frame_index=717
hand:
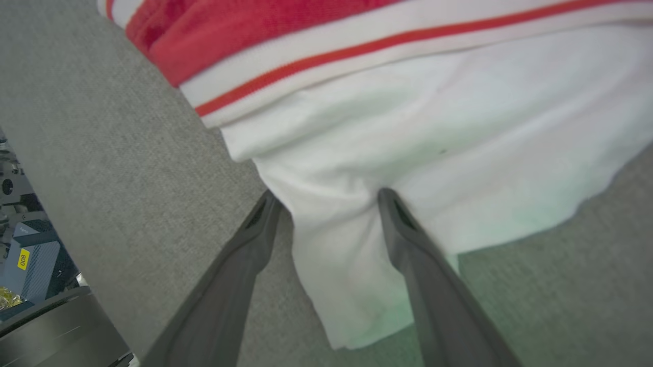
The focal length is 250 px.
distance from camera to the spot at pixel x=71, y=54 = 117mm
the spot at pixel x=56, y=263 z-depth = 296mm
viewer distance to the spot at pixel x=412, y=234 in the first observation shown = 80mm
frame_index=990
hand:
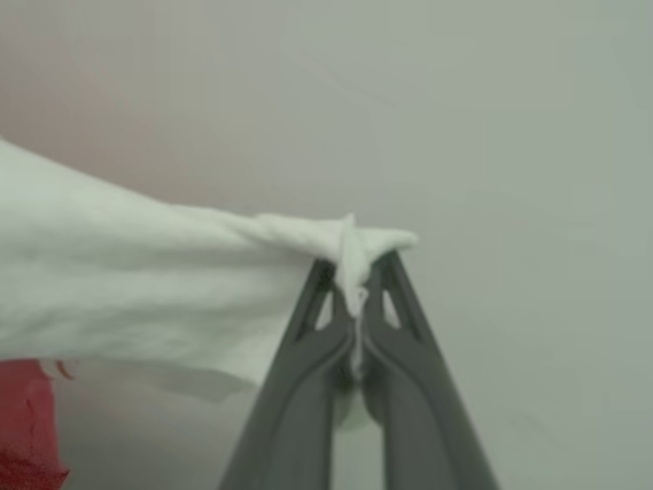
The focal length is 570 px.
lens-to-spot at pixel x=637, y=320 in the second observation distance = 302mm
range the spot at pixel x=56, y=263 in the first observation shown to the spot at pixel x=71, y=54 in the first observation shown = 327mm
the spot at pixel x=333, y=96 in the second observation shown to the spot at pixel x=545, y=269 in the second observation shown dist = 146mm
